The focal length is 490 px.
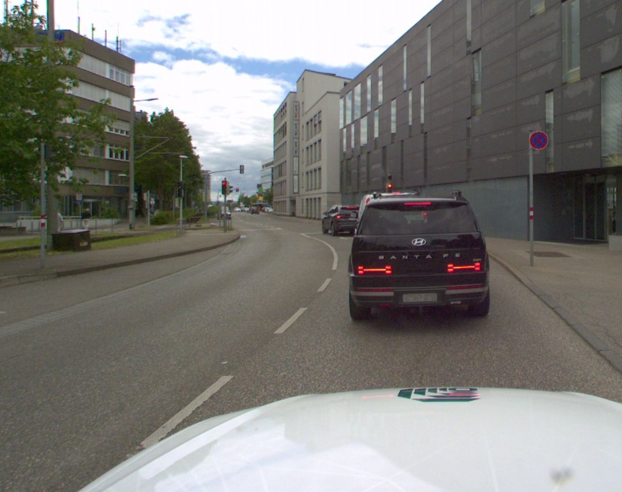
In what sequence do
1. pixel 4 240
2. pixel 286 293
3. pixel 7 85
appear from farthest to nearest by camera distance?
pixel 4 240 → pixel 7 85 → pixel 286 293

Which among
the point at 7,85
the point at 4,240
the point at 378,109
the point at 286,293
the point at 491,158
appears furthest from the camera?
the point at 378,109

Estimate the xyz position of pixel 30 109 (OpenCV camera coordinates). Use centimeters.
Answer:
(-658, -337, 1374)

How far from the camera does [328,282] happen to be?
10310 mm

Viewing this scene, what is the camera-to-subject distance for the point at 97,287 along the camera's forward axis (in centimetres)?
1164

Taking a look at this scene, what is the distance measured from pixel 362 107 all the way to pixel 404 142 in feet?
36.3

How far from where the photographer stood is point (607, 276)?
867 centimetres

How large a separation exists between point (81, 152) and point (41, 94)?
246 centimetres

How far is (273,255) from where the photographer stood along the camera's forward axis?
17400 mm

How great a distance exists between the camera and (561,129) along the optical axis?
16375 millimetres

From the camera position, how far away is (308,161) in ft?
218

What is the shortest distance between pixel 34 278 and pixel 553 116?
16464mm

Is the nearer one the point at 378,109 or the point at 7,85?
the point at 7,85

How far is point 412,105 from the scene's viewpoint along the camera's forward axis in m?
30.5

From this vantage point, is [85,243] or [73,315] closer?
[73,315]

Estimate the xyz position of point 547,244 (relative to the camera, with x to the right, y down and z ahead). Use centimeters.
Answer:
(871, 3, 1657)

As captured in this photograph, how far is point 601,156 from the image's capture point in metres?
14.4

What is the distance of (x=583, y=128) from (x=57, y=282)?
51.5ft

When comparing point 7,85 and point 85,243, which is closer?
point 7,85

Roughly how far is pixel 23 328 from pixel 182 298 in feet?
7.46

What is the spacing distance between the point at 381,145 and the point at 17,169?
86.8 ft

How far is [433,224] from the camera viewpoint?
7854mm

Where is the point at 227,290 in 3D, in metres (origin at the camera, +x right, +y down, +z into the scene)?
(-1.47, 0.83, 10.24)
